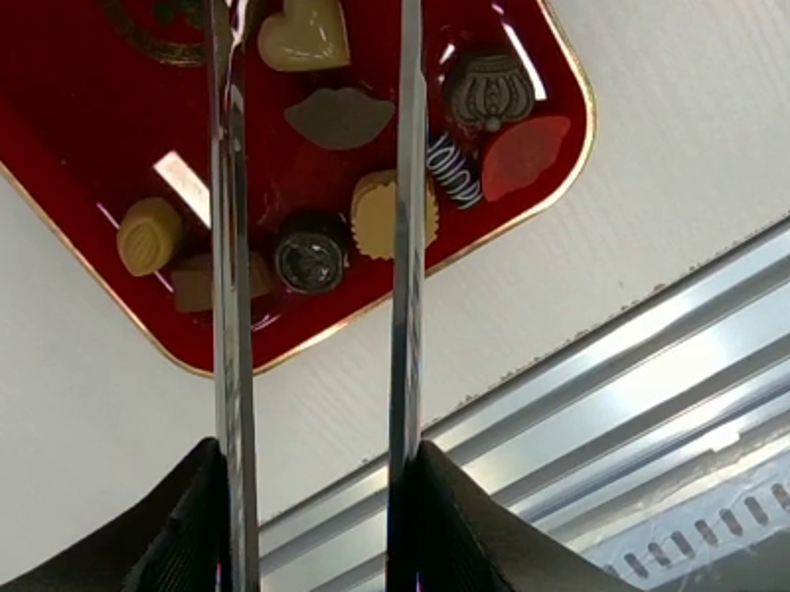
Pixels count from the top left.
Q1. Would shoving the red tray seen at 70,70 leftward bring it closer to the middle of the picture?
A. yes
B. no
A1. B. no

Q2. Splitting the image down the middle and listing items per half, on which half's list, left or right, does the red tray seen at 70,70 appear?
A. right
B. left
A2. B. left

